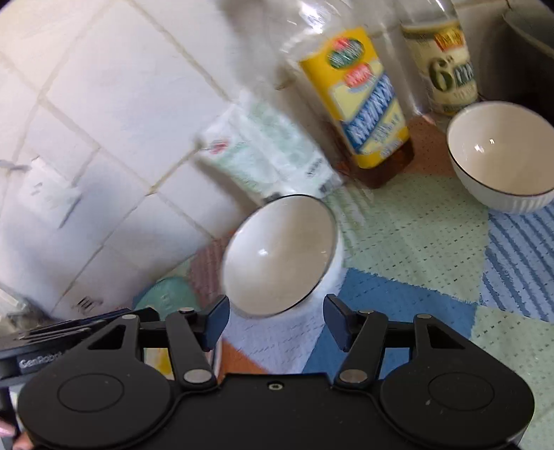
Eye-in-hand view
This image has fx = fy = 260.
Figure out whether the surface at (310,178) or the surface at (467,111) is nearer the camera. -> the surface at (467,111)
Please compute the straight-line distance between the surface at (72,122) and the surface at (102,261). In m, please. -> 0.253 m
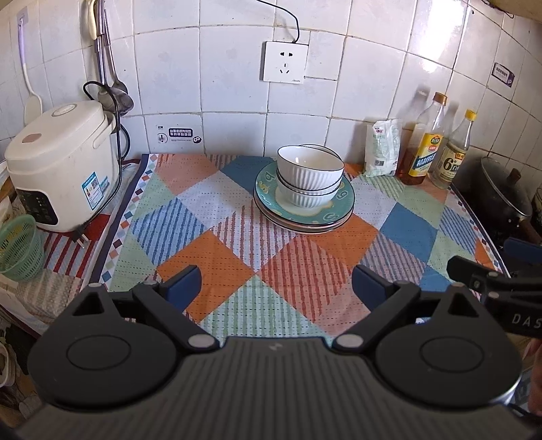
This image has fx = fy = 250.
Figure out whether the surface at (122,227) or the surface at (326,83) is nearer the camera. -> the surface at (122,227)
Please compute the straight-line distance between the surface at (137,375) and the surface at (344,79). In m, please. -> 0.591 m
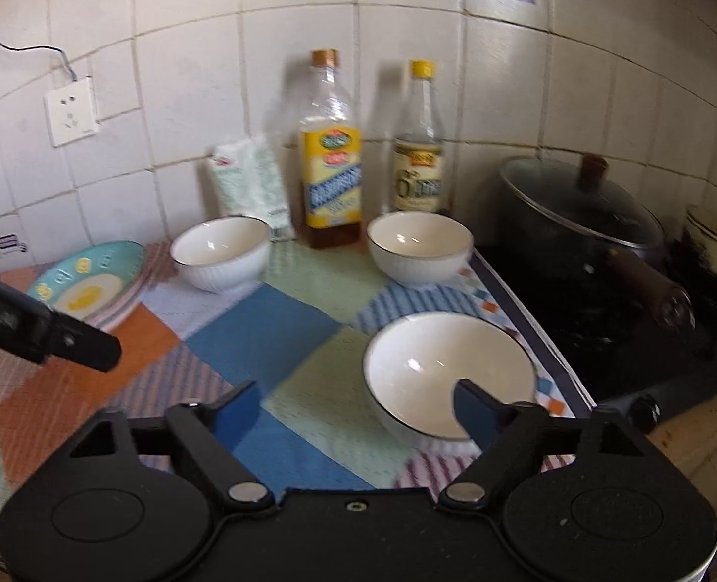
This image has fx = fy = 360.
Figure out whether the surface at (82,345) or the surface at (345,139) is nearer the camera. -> the surface at (82,345)
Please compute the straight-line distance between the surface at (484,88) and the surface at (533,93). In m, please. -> 0.091 m
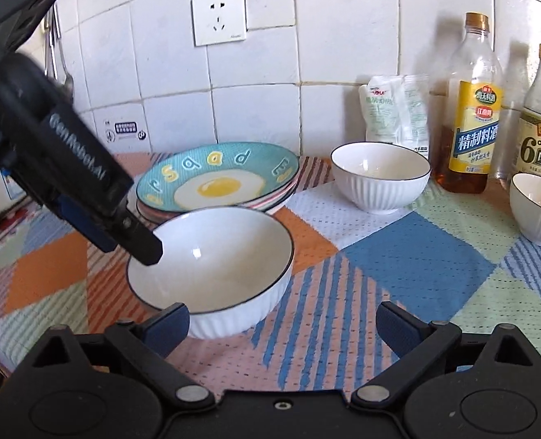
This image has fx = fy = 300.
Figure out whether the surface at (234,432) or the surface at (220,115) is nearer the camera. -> the surface at (234,432)
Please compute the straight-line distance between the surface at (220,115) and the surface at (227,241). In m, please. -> 0.324 m
